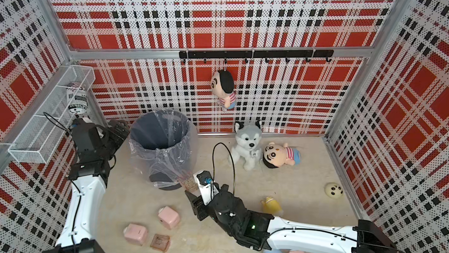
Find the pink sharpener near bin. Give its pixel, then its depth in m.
(168, 217), 0.873 m
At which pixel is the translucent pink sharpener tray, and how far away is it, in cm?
(160, 242), 88.3 cm
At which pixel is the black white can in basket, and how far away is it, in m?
(76, 96), 0.796 m
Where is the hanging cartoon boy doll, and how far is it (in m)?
(222, 83), 0.926 m
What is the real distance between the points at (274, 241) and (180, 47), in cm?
77.9
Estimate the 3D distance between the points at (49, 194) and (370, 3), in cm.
130.3
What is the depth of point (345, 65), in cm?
98.3
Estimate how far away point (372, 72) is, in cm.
95.5
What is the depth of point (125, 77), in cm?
101.7
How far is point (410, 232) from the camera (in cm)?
78.5
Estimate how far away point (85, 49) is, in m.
0.903
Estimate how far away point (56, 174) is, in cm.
85.9
